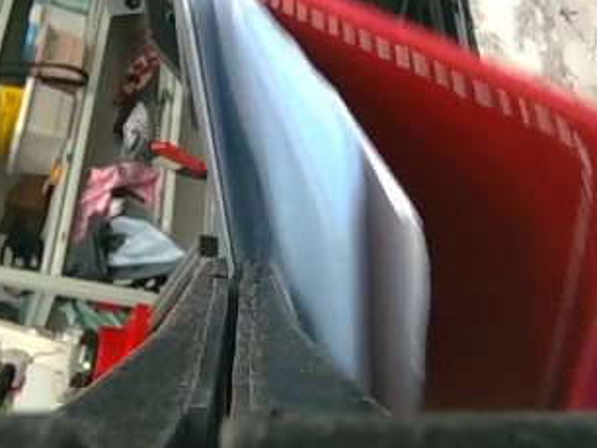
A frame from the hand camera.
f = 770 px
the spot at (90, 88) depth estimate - 249.6 centimetres.
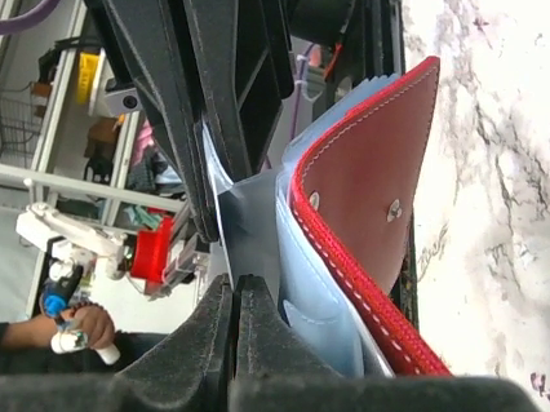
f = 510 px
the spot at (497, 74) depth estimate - 29.5 centimetres.
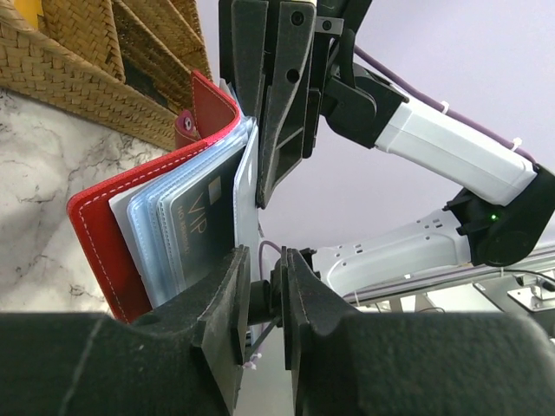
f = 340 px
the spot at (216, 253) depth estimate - 16.5 centimetres.
